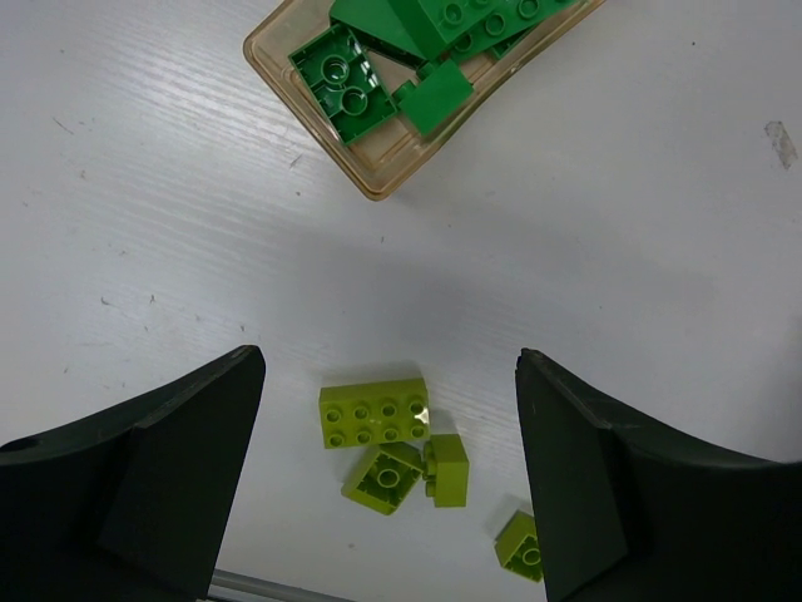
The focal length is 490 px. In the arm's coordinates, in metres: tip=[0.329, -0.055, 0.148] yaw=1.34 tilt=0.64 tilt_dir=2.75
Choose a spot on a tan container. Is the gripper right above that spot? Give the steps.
Tan container: pixel (389, 156)
Where the gripper would land: (362, 275)
Error right in the picture ≈ 0.015 m
Error up in the picture ≈ 0.065 m
Picture right, in the arm's axes = (cos(yaw), sin(yaw)) = (cos(1.34), sin(1.34)) = (0.229, 0.973)
Picture up, in the arm's axes = (-sin(yaw), cos(yaw)) = (-0.973, 0.229)
Move = error right · picture right + error up · picture up = 0.015 · (0.229, 0.973) + 0.065 · (-0.973, 0.229) = (-0.060, 0.029) m
New position = tip + move = (0.329, -0.055) + (-0.060, 0.029) = (0.269, -0.026) m
Distance to move = √((-0.060)² + 0.029²) = 0.067 m
Lined up (within 0.02 m)? 0.067 ≥ 0.02, so no
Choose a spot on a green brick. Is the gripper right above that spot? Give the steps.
Green brick: pixel (377, 413)
Where the gripper would land: (362, 275)
Error right in the picture ≈ 0.007 m
Error up in the picture ≈ -0.077 m
Picture right, in the arm's axes = (cos(yaw), sin(yaw)) = (cos(1.34), sin(1.34)) = (0.229, 0.973)
Picture up, in the arm's axes = (-sin(yaw), cos(yaw)) = (-0.973, 0.229)
Move = error right · picture right + error up · picture up = 0.007 · (0.229, 0.973) + (-0.077) · (-0.973, 0.229) = (0.077, -0.011) m
New position = tip + move = (0.329, -0.055) + (0.077, -0.011) = (0.406, -0.066) m
Distance to move = √(0.077² + (-0.011)²) = 0.078 m
Lined up (within 0.02 m)? 0.078 ≥ 0.02, so no
